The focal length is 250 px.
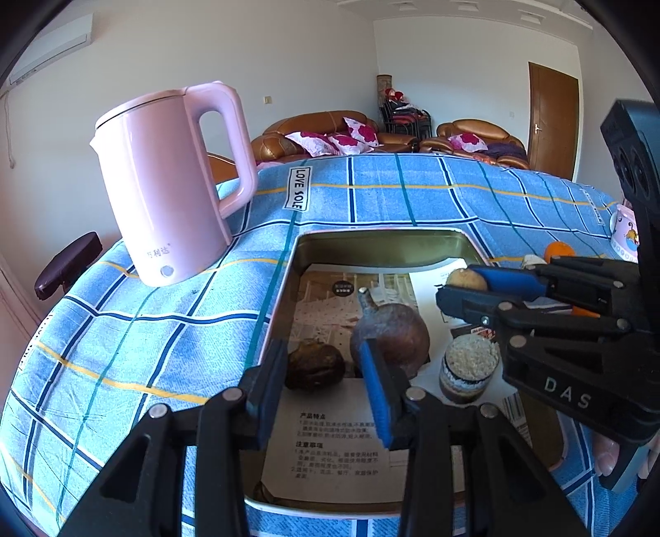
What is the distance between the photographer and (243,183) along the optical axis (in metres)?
0.273

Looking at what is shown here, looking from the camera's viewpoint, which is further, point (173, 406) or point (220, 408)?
point (173, 406)

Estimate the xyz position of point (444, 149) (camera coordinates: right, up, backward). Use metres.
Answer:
(1.549, 1.682, -2.604)

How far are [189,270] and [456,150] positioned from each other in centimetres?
331.7

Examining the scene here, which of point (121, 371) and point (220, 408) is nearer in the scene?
point (220, 408)

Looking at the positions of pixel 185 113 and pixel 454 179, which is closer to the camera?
pixel 185 113

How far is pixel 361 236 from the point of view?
214 millimetres

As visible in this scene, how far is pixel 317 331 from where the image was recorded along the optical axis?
0.609 feet

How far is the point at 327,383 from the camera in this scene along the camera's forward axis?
131mm

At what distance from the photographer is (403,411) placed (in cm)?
7.2

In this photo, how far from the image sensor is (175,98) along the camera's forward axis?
17.3 centimetres

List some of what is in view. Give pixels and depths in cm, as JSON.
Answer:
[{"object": "dark wrinkled fruit", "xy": [315, 365], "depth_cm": 12.7}, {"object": "metal tin", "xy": [371, 243], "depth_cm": 21.7}, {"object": "pink kettle", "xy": [173, 185], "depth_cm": 21.7}, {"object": "brown stemmed fruit", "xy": [392, 339], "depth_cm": 12.5}]

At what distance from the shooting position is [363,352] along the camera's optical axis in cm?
11.0

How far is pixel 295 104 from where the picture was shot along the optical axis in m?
2.363

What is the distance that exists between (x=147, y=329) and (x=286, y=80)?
3012mm

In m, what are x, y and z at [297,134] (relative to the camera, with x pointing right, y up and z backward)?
(-0.233, 1.375, -2.057)

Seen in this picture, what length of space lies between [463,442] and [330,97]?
142.32 inches

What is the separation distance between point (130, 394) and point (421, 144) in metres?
3.602
